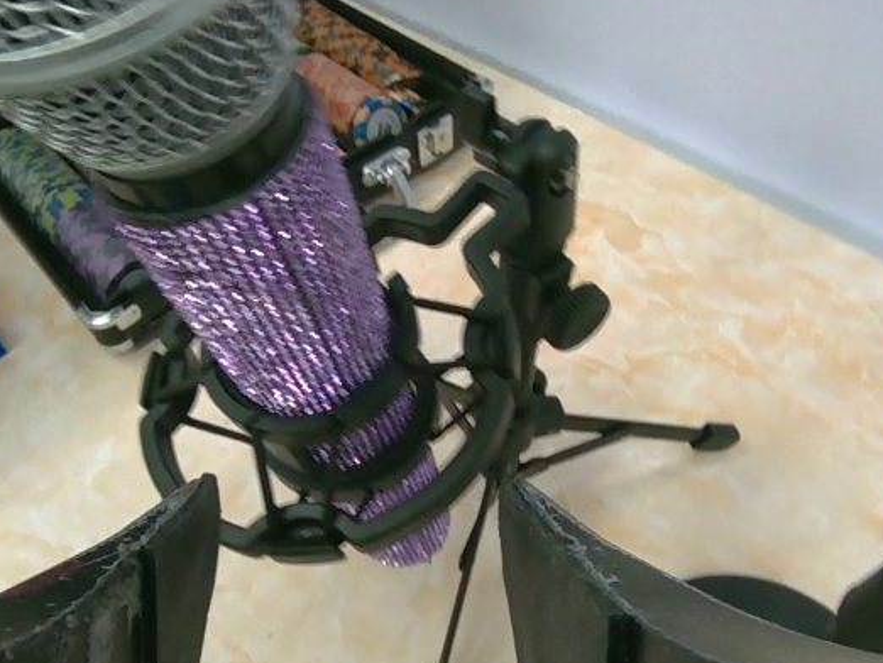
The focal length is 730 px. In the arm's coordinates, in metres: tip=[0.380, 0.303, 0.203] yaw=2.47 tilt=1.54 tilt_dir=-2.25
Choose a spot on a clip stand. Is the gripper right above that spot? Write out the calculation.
Clip stand: pixel (530, 153)
Spot straight below the gripper: (364, 531)
Gap right in the picture ~ 0.044 m
Gap up in the picture ~ 0.091 m
Picture right, in the arm's axes = (cos(yaw), sin(yaw)) = (cos(2.47), sin(2.47)) = (-0.783, 0.622)
Picture up, in the arm's axes = (-sin(yaw), cos(yaw)) = (-0.622, -0.783)
Move = gap right * picture right + gap up * picture up = 0.044 * (-0.783, 0.622) + 0.091 * (-0.622, -0.783) = (-0.091, -0.044) m
Target = tip + move = (0.380, 0.303) + (-0.091, -0.044) = (0.289, 0.259) m
Distance to move = sqrt((-0.091)**2 + (-0.044)**2) = 0.101 m
Lined up (within 0.02 m)? 0.101 >= 0.02, so no
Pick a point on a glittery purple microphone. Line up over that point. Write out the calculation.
Glittery purple microphone: pixel (137, 73)
Spot straight below the gripper: (364, 531)
Gap right in the picture ~ -0.021 m
Gap up in the picture ~ 0.007 m
Picture right, in the arm's axes = (cos(yaw), sin(yaw)) = (cos(2.47), sin(2.47)) = (-0.783, 0.622)
Picture up, in the arm's axes = (-sin(yaw), cos(yaw)) = (-0.622, -0.783)
Move = gap right * picture right + gap up * picture up = -0.021 * (-0.783, 0.622) + 0.007 * (-0.622, -0.783) = (0.012, -0.019) m
Target = tip + move = (0.380, 0.303) + (0.012, -0.019) = (0.392, 0.284) m
Distance to move = sqrt(0.012**2 + (-0.019)**2) = 0.022 m
Lined up to begin with (within 0.02 m)? 0.022 >= 0.02, so no
